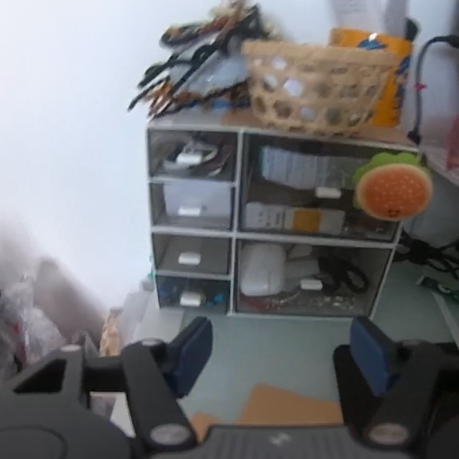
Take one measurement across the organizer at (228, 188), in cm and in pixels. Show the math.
Physical span ~ 22.1 cm
Edge pixels: (150, 207), (400, 230)
Apparent span = sqrt((400 - 150)**2 + (230 - 207)**2) = 251 px
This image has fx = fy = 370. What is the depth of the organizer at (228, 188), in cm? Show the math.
Depth = focal length * physical span / apparent span = 370 * 22.1 / 251 = 32.6 cm
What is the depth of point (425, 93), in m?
0.404
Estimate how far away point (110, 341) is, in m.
0.500
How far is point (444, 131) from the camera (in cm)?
42.9
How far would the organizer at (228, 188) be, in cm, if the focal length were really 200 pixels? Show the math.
Depth = focal length * physical span / apparent span = 200 * 22.1 / 251 = 17.6 cm
